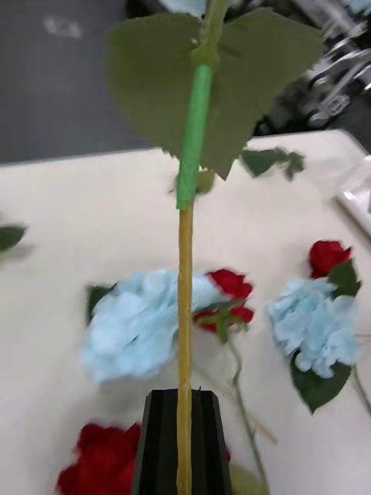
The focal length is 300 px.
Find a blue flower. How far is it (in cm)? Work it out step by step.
Position in the image: (322, 330)
Edges: (311, 280), (315, 372)
Apparent size = sqrt((315 - 311)**2 + (372 - 280)**2) = 92 px
Actual size ~ 13.2 cm
Distance = focal length * actual size / apparent size = 300 * 13.2 / 92 = 43.0 cm
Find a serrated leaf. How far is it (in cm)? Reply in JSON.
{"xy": [314, 390], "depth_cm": 43.0}
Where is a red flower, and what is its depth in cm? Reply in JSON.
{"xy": [322, 258], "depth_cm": 56.4}
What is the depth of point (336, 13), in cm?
239.3
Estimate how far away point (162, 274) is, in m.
0.326
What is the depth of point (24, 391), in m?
0.302
